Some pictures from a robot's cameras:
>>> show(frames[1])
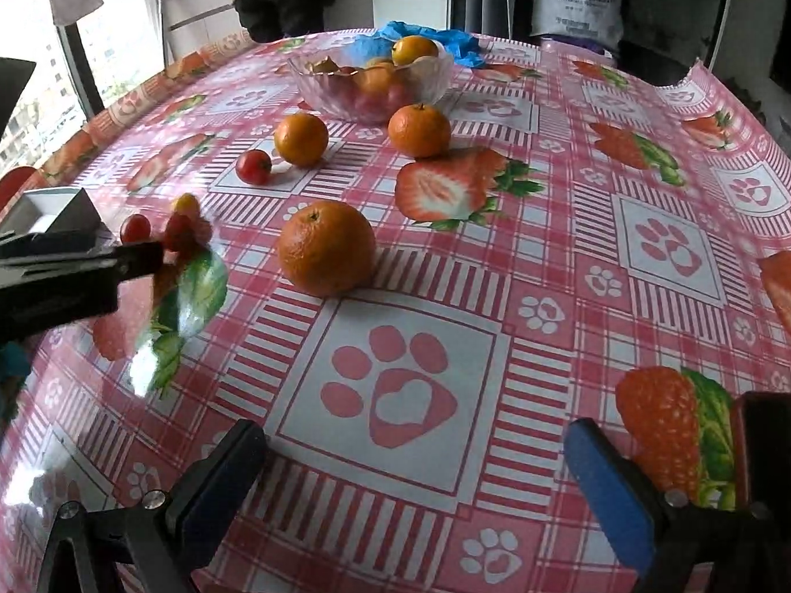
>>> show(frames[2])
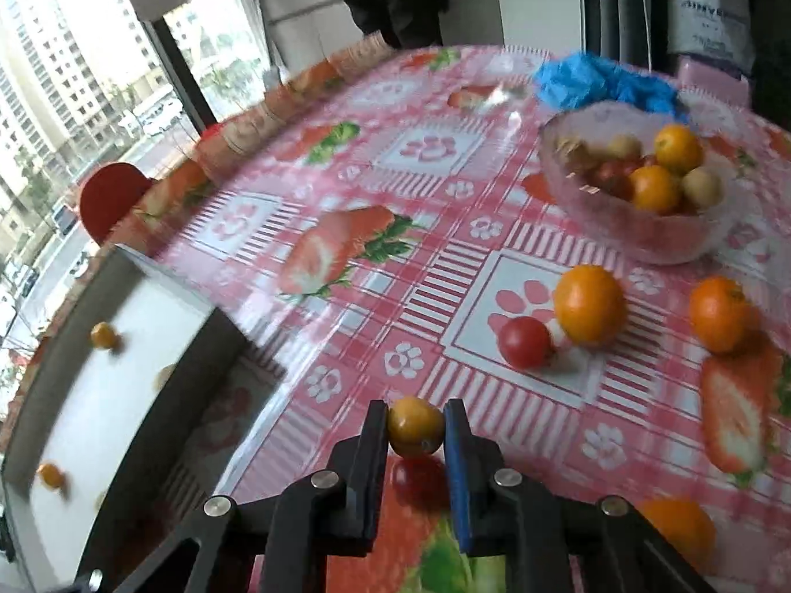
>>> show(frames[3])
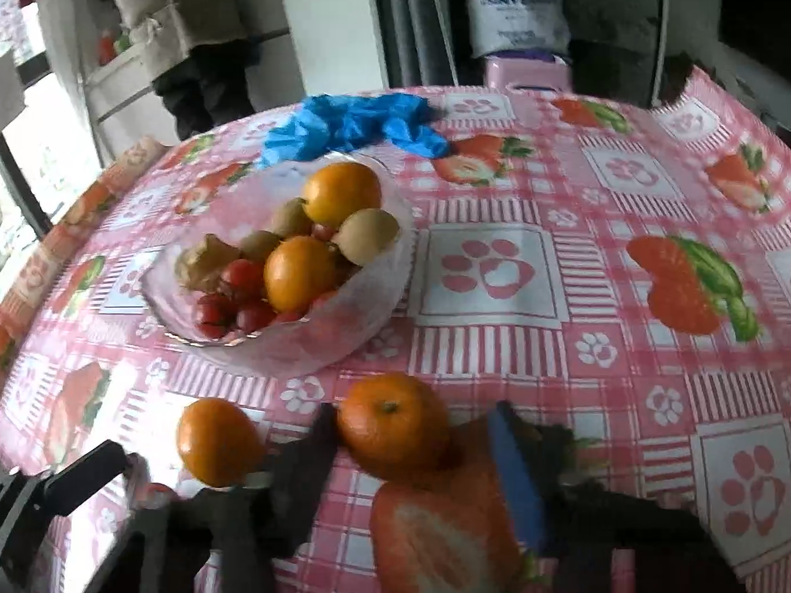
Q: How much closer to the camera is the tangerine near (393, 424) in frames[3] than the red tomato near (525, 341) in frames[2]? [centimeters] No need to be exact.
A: 4cm
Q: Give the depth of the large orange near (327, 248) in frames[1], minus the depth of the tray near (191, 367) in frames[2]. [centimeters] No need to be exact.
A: -4cm
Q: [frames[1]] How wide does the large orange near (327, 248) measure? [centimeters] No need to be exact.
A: around 4cm
